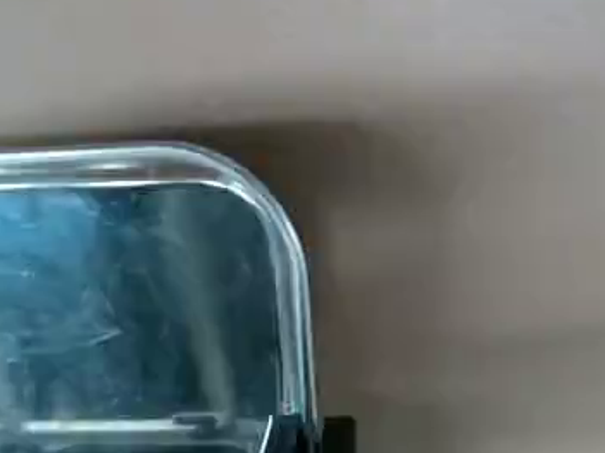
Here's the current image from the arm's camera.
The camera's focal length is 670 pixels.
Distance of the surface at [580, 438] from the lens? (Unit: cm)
17.3 cm
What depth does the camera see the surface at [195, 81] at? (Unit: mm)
164 mm
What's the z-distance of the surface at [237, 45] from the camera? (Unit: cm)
16.0 cm
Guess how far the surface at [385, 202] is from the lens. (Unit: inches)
6.5 in
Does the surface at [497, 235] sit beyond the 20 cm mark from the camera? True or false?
false
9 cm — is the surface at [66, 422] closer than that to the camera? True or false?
false
